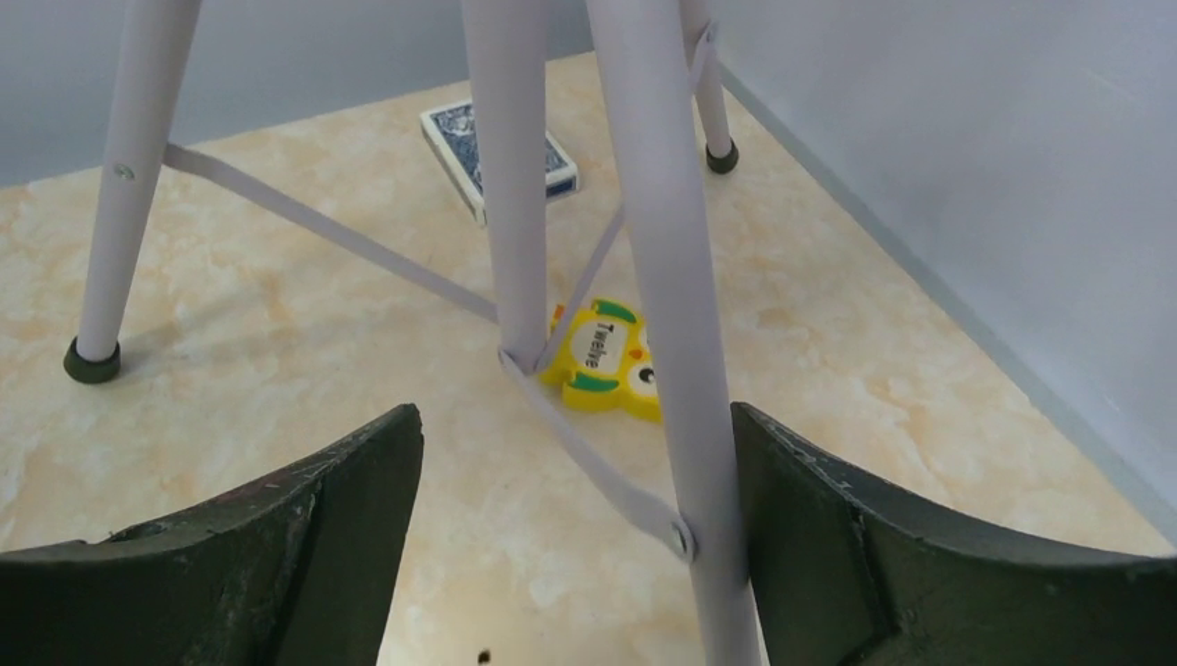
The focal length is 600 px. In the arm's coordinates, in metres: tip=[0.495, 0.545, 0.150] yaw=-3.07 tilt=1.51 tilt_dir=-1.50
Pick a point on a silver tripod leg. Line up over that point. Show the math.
Silver tripod leg: pixel (124, 165)
Going straight down, the gripper lands at: (555, 563)
Gap right in the image: about -0.131 m
Gap up in the image: about 0.068 m
Image right, in the arm's axes = (cos(yaw), sin(yaw)) = (cos(-3.07), sin(-3.07)) = (-0.997, -0.072)
Image up, in the arm's axes = (-sin(yaw), cos(yaw)) = (0.072, -0.997)
Move = gap right * image right + gap up * image up = -0.131 * (-0.997, -0.072) + 0.068 * (0.072, -0.997) = (0.136, -0.058) m
New position = tip + move = (0.495, 0.545) + (0.136, -0.058) = (0.631, 0.487) m
Distance to move = sqrt(0.136^2 + (-0.058)^2) = 0.148 m
Already lined up (within 0.02 m)? 0.148 >= 0.02, so no
